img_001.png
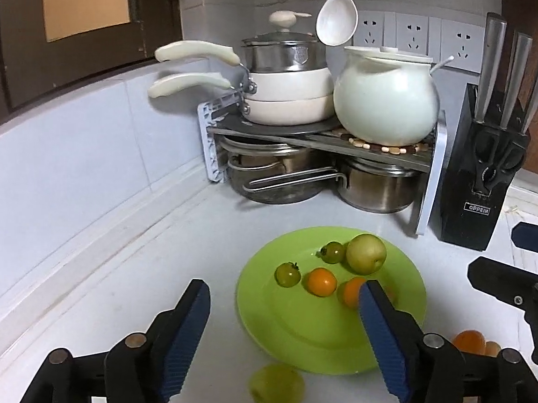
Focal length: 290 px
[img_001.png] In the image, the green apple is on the right.
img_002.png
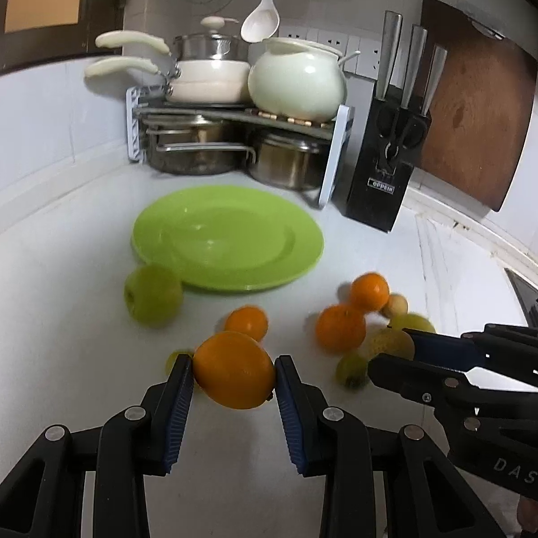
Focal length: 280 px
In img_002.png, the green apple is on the left.
